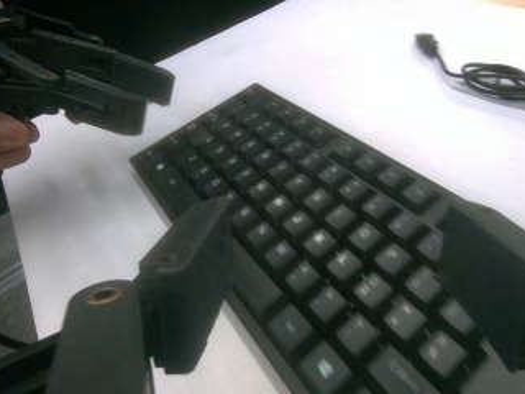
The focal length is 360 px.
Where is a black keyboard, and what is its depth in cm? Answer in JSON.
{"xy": [360, 327], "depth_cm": 15.3}
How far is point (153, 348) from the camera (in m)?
0.067
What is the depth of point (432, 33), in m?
0.367
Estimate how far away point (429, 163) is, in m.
0.241
